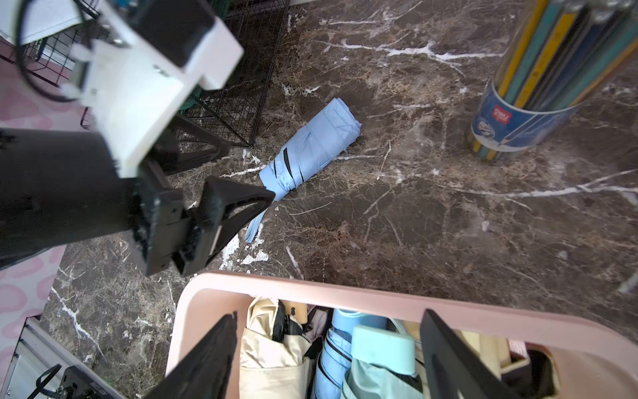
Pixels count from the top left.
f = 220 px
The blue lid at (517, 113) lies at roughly 18.1 cm from the camera.
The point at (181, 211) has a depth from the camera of 12.8 cm.
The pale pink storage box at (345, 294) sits 14.6 cm from the camera.
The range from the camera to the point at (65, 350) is 45.1 cm.
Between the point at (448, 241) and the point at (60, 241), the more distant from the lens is the point at (448, 241).
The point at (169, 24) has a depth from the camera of 10.0 cm.
